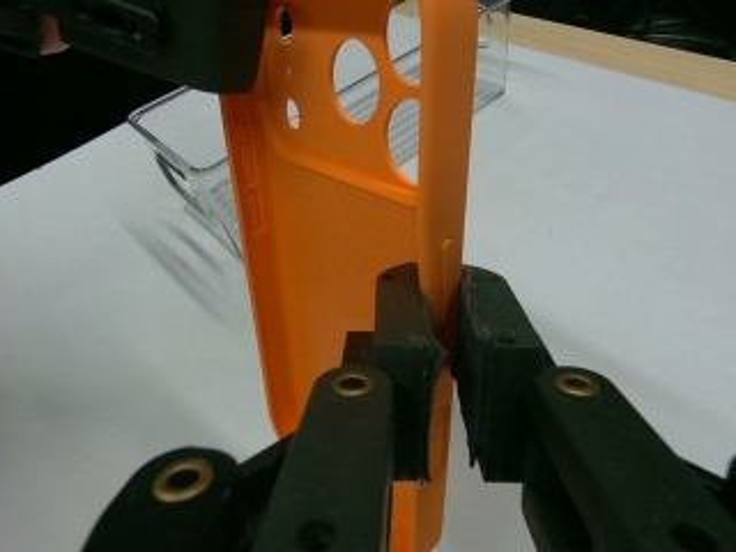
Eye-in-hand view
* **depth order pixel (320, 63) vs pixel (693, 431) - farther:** pixel (693, 431)
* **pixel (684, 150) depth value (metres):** 0.311
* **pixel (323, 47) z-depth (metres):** 0.094
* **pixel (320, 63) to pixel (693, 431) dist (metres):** 0.205
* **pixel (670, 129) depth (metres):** 0.327
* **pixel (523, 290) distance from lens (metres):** 0.261
